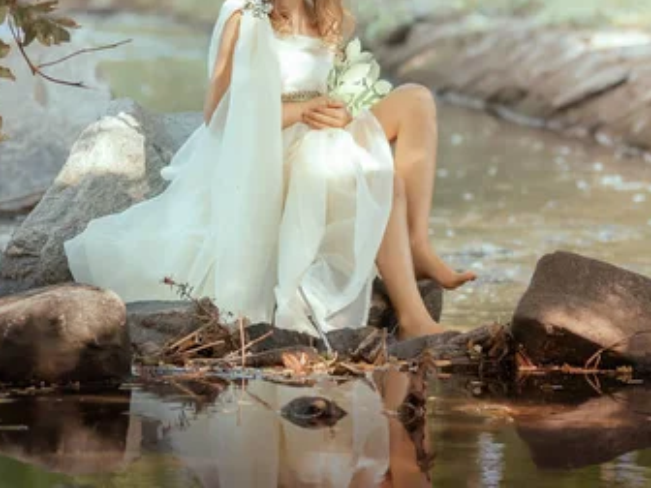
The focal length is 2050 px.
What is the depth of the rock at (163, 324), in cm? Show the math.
Opposite edges: (128, 328), (201, 320)
Real size ≈ 26.4 cm
Size in pixels = √((201 - 128)² + (328 - 320)²) = 73 px
Depth = focal length × real size / size in pixels = 2050 × 26.4 / 73 = 741.4 cm
